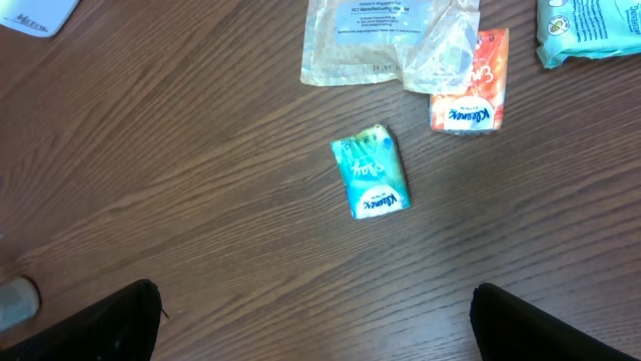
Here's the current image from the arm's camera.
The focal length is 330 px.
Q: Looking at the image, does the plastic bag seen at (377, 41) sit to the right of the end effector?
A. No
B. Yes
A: B
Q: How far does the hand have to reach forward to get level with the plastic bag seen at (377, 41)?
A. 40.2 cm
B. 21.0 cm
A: B
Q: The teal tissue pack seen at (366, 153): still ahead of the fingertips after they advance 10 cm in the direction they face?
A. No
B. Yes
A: B
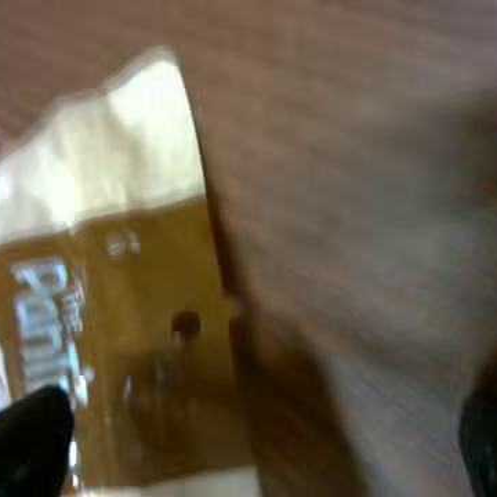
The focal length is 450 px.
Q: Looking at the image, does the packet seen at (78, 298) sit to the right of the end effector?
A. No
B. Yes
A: A
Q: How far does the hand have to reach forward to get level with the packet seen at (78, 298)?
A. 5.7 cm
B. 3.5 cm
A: B
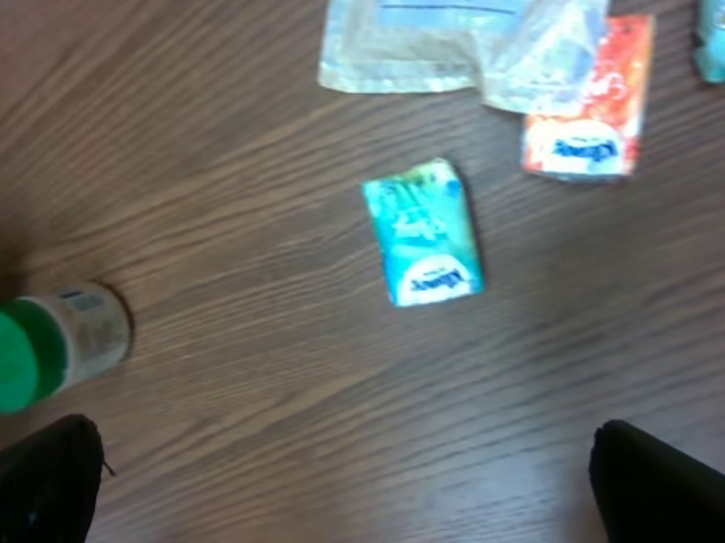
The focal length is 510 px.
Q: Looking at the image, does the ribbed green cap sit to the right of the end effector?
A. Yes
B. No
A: B
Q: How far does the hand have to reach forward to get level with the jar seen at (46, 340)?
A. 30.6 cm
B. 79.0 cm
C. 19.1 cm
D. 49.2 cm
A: C
